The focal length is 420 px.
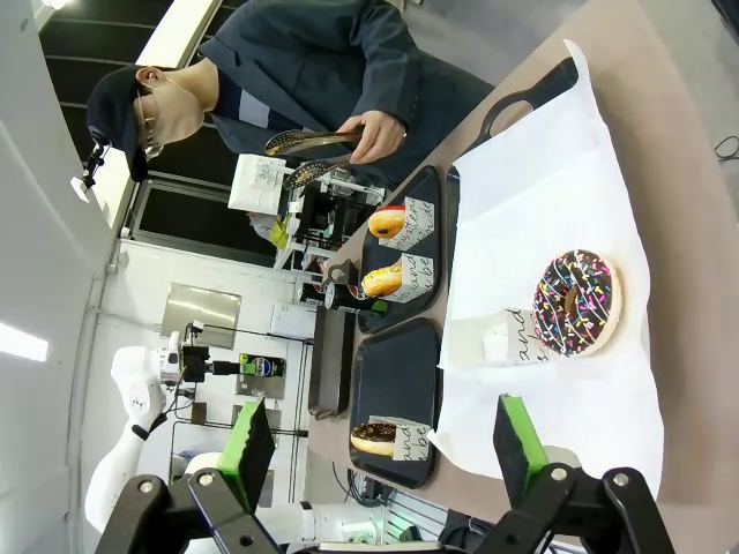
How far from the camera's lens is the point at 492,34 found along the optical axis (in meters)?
1.85

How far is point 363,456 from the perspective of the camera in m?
0.76

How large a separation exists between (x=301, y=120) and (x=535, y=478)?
0.72m

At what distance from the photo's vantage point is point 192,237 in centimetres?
385.8

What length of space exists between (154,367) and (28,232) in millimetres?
1900

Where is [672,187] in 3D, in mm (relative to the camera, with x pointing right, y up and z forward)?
(254, 82, 280)

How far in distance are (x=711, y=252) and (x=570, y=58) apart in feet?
0.86

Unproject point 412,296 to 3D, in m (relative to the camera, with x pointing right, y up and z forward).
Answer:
(0.071, -0.018, 0.692)

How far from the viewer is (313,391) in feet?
3.69

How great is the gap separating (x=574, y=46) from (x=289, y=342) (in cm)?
385.7

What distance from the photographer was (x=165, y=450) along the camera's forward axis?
10.877ft

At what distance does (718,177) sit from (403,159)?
0.63 metres

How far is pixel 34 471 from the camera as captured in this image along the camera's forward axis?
209.0 centimetres

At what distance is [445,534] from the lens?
26.82 inches

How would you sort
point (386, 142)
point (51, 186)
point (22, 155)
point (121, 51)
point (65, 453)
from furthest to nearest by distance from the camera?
point (121, 51), point (65, 453), point (51, 186), point (22, 155), point (386, 142)

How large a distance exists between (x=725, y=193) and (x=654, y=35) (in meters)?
0.19

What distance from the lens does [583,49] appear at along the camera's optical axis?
39.2cm

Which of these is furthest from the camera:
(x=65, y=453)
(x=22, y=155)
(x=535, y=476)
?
(x=65, y=453)

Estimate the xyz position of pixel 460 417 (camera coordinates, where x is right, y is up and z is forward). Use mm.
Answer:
(106, -156, 470)

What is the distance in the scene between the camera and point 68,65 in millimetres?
2889

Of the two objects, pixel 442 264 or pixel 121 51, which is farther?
pixel 121 51

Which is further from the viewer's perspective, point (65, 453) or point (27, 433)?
point (65, 453)
